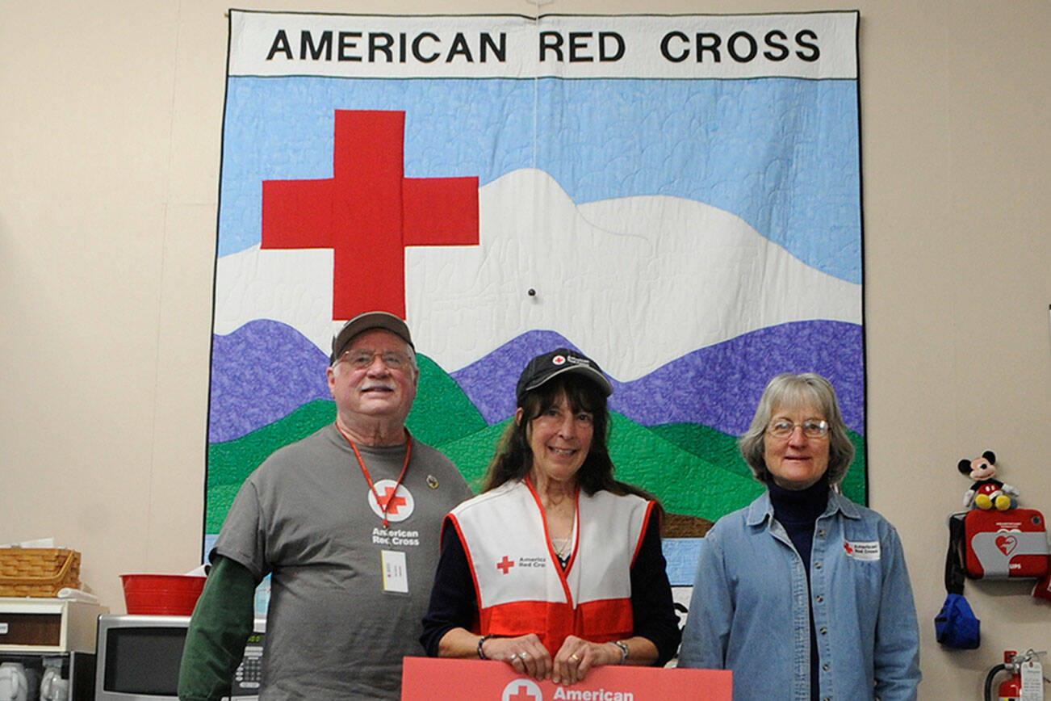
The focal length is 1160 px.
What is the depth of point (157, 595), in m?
3.160
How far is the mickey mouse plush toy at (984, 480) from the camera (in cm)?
345.1
